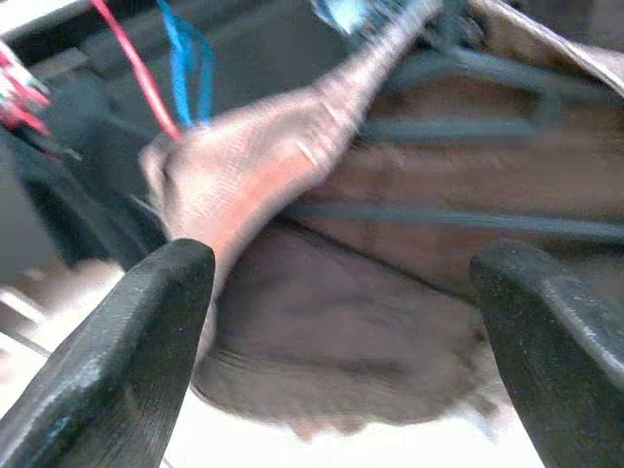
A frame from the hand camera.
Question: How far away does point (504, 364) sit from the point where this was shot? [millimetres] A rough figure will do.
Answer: 84

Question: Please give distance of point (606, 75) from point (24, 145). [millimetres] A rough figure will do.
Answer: 618

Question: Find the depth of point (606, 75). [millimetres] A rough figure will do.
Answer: 152

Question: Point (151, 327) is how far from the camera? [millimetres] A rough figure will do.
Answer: 64

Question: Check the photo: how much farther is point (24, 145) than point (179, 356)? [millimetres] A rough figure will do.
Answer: 437

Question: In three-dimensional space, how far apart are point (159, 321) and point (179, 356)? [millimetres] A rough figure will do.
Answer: 15

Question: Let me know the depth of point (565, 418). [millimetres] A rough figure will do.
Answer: 65

